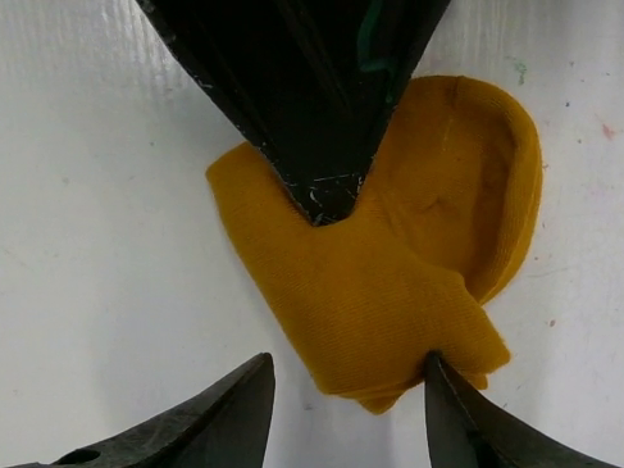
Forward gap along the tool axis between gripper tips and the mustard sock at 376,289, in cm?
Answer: 1.7 cm
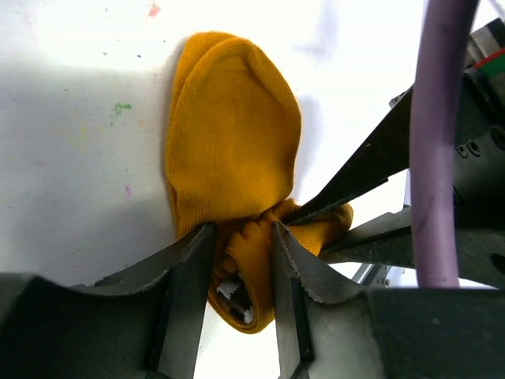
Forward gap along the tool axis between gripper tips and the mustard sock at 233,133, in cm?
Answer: 3.5 cm
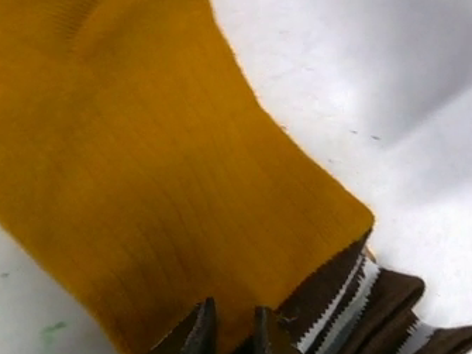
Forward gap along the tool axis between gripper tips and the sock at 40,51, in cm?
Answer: 4.4 cm
